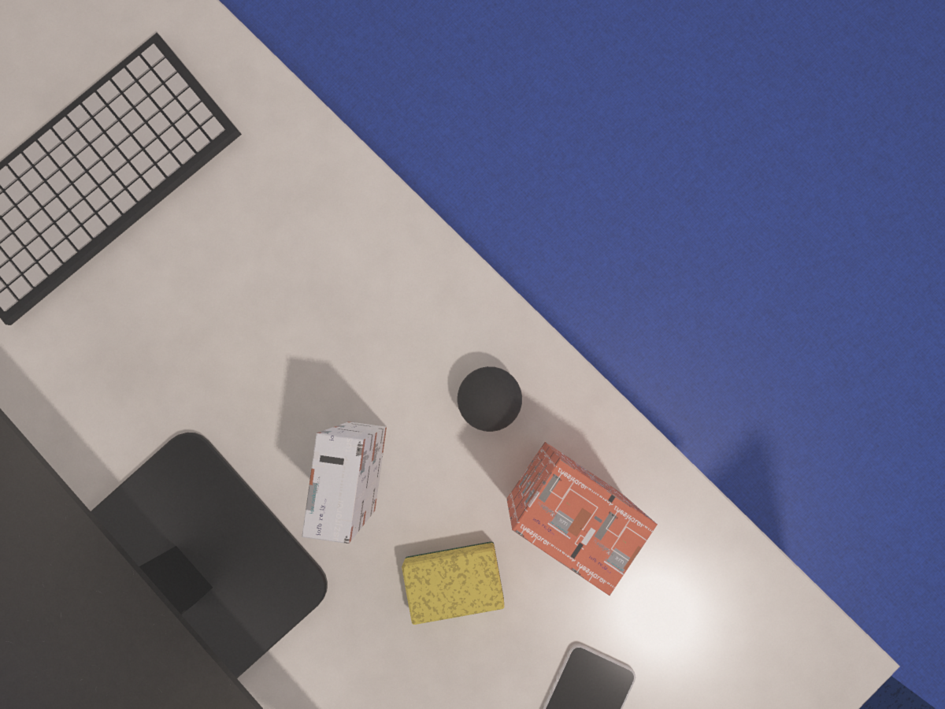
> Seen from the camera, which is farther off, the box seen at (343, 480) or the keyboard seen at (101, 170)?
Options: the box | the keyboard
the keyboard
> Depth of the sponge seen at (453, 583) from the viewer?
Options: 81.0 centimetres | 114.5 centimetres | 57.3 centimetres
81.0 centimetres
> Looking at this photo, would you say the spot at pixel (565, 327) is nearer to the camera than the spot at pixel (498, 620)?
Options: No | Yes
No
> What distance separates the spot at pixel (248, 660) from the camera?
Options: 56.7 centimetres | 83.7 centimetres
83.7 centimetres
